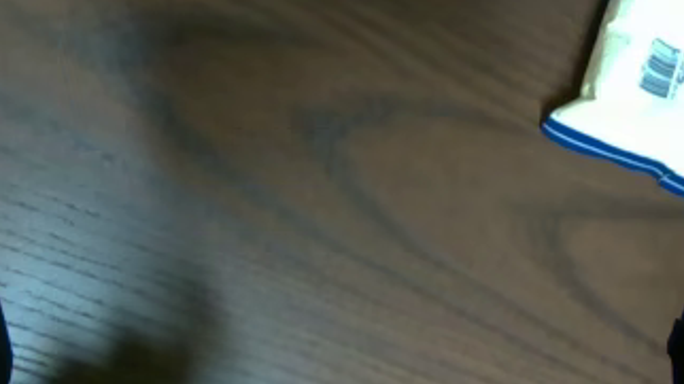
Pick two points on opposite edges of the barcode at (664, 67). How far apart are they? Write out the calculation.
Actual size ≈ 2.2 cm
Opposite edges: (654, 95), (672, 47)
Size in pixels = √((672 - 654)² + (95 - 47)²) = 51 px
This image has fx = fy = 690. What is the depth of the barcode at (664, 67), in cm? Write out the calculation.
Depth = focal length × actual size / size in pixels = 690 × 2.2 / 51 = 29.8 cm
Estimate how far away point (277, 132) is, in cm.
28.3
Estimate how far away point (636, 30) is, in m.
0.297
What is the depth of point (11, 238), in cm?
25.6
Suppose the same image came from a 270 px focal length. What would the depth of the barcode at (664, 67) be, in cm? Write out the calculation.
Depth = focal length × actual size / size in pixels = 270 × 2.2 / 51 = 11.6 cm
